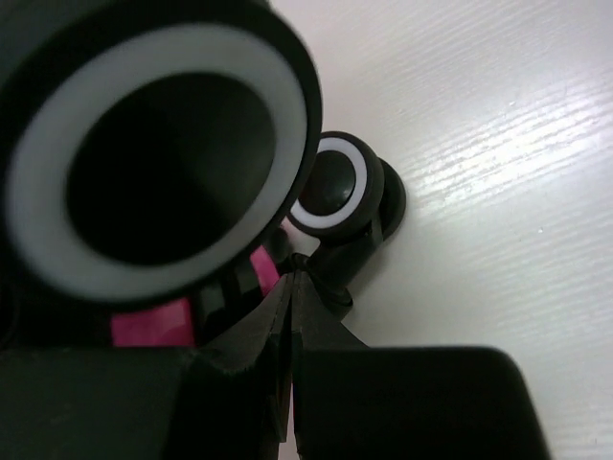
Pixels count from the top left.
The spot at (454, 215) sits 20 centimeters from the camera.
In camera coordinates, the spot at (502, 304) has a depth of 19 centimeters.
The spot at (352, 188) lies at a distance from the spot at (565, 185) of about 10 centimeters.
The estimated depth of the spot at (352, 188) from the camera is 19 centimeters.
